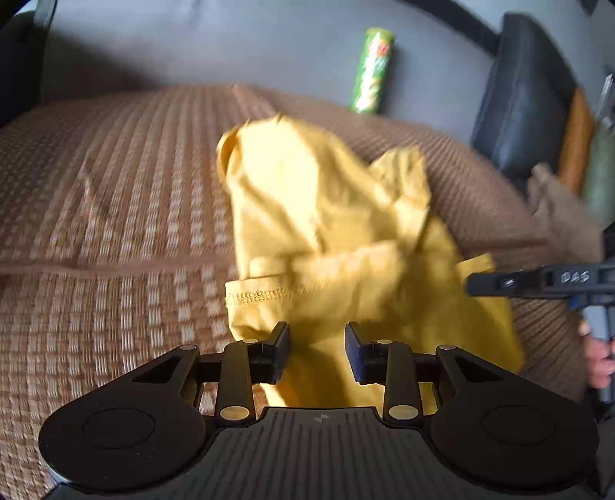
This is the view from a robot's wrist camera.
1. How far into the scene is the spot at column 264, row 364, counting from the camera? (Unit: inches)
~3.7 in
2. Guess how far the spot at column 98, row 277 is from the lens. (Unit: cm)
~16.0 cm
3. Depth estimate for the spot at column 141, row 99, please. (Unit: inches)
~13.7 in
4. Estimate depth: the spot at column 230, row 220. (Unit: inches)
~9.1 in
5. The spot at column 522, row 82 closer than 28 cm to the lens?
nope
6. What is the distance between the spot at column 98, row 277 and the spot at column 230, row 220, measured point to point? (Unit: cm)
~11.9 cm
